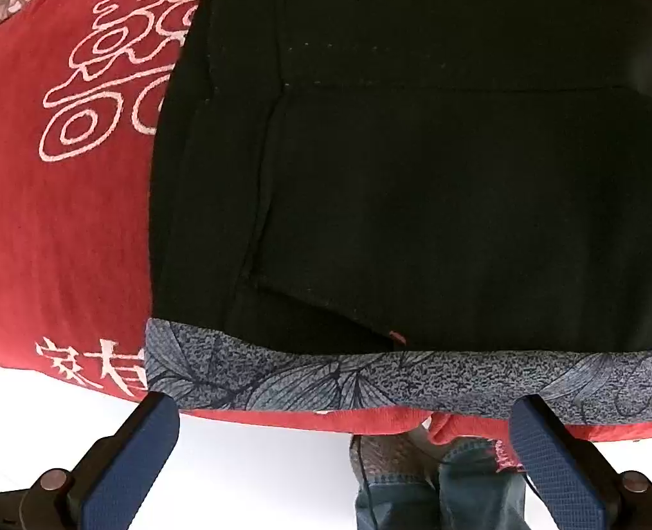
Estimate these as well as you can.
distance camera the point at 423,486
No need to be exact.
0.53 m
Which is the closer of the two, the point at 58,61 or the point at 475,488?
the point at 58,61
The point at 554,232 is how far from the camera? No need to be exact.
0.18 m
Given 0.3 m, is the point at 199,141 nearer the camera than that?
yes
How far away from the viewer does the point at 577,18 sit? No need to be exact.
0.18 m
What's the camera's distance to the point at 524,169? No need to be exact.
0.18 m
